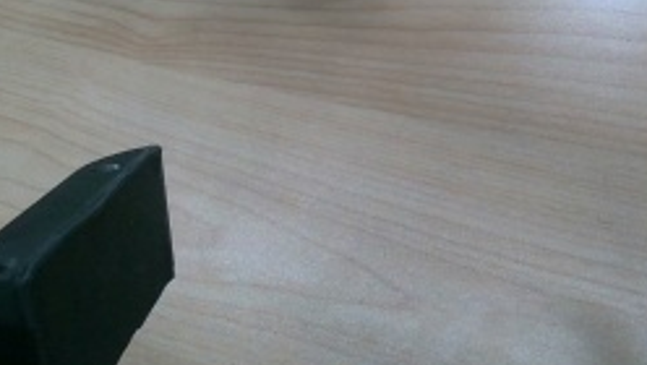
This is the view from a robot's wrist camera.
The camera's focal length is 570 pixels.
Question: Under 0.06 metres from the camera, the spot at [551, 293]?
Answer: No

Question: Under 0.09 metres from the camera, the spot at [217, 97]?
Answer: No

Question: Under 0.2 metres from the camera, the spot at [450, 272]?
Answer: Yes

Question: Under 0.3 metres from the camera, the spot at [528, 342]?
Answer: Yes

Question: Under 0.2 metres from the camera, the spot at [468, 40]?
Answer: Yes

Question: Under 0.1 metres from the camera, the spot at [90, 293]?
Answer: Yes

